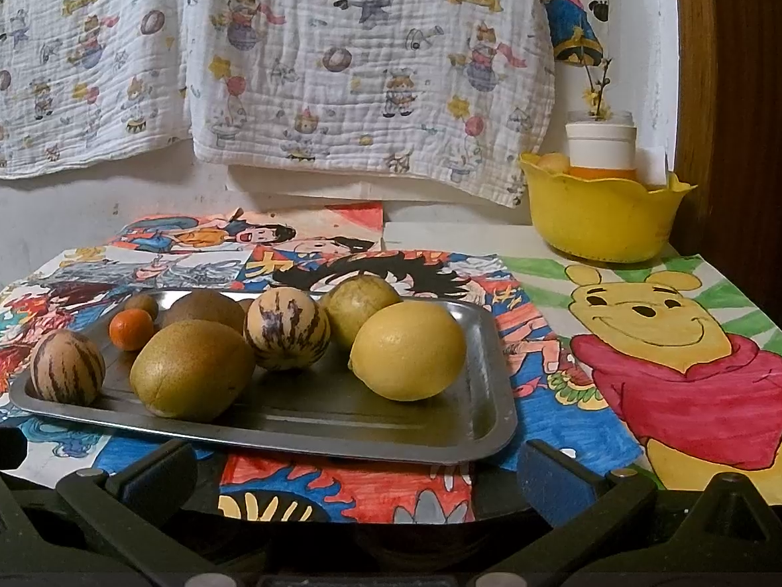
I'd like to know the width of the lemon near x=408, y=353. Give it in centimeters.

6 centimeters.

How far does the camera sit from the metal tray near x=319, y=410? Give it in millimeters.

270 millimeters.

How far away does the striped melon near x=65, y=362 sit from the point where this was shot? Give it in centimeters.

25 centimeters.

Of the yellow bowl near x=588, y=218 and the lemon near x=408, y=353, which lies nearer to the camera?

The lemon.

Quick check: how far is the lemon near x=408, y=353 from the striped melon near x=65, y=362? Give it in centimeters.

19 centimeters.

